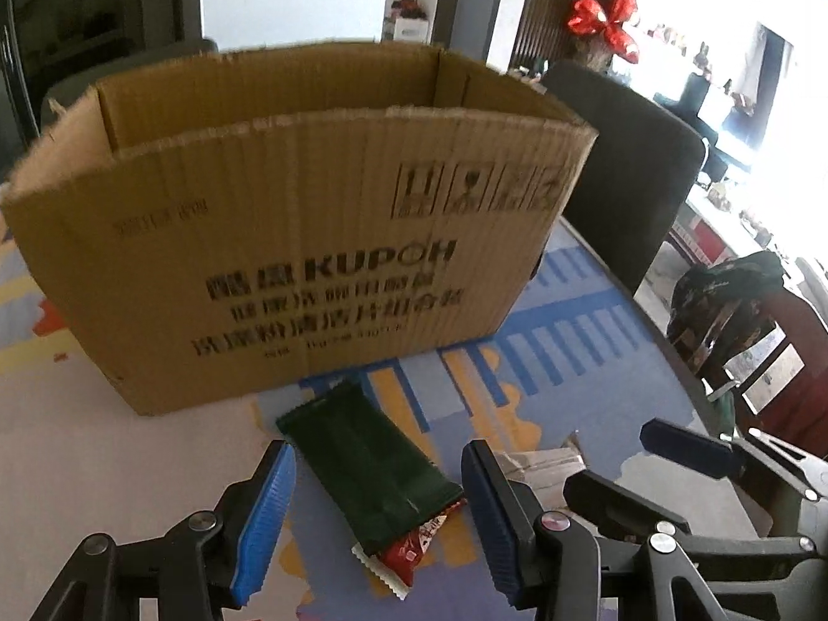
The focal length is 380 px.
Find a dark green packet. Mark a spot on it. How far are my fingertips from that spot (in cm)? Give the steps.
Where the fingertips would meet: at (377, 451), depth ≈ 13.1 cm
Dark green packet: at (380, 479), depth ≈ 16.7 cm
Forward = object depth − fingertip depth = 16.7 − 13.1 = 3.6 cm
Right of the fingertips ≈ 0.2 cm
Down from the fingertips ≈ 2.3 cm
Distance = √(forward² + right² + down²) = √(3.6² + 0.2² + 2.3²) = 4.3 cm
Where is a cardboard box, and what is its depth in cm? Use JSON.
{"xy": [228, 224], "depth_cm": 11.3}
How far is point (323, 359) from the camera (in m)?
0.200
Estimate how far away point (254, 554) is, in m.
0.075
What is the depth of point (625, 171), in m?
0.510
